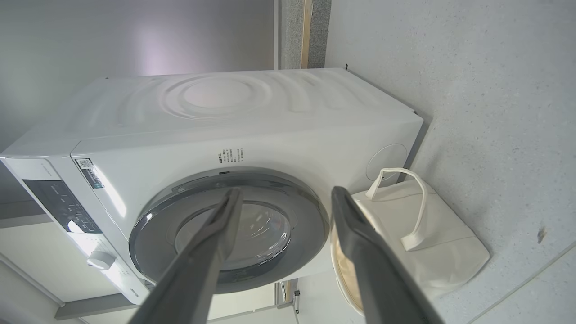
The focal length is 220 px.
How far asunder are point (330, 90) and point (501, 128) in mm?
392

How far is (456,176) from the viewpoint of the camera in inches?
18.53

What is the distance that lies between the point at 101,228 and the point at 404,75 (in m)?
0.811

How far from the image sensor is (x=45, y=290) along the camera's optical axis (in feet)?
4.969

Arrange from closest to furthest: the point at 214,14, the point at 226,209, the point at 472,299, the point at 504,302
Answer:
the point at 226,209 < the point at 504,302 < the point at 472,299 < the point at 214,14

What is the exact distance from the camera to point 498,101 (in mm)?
370

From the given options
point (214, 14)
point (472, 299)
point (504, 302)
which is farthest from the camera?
point (214, 14)

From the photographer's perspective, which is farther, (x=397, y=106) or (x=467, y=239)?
(x=397, y=106)

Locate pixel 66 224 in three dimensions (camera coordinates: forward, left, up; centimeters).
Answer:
(44.7, 46.6, -13.6)

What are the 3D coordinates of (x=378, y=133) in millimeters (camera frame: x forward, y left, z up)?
(493, -203, 59)

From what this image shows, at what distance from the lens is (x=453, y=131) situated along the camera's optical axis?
1.514ft

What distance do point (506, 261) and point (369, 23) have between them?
2.313ft

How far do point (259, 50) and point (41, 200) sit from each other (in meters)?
1.114

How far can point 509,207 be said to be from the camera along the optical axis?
0.371m

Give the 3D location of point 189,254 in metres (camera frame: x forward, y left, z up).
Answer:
(0.072, 0.032, -0.031)

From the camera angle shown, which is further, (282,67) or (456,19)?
(282,67)

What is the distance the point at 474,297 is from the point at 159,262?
0.720 meters

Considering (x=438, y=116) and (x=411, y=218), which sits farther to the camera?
(x=438, y=116)

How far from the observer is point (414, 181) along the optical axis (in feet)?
1.720

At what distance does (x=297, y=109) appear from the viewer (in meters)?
0.522

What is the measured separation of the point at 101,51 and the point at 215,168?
42.96 inches

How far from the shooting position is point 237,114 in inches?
19.40

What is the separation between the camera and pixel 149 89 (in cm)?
59.0
